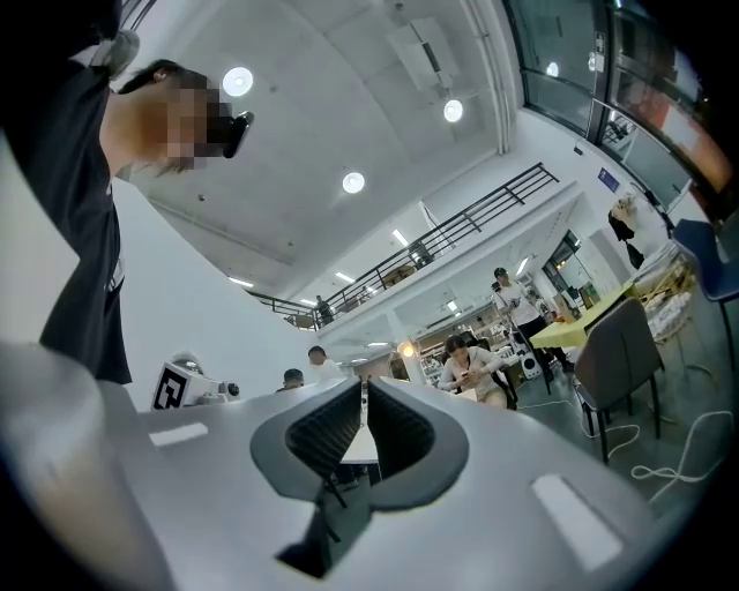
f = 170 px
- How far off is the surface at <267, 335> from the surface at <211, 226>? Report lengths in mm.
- 4650 millimetres
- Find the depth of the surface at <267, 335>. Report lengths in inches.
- 88 inches
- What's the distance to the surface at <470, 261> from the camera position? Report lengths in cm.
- 319 centimetres
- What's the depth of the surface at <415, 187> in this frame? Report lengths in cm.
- 447 centimetres
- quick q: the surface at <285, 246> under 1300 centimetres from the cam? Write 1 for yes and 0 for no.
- 1
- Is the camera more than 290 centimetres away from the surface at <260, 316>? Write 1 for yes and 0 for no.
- 0
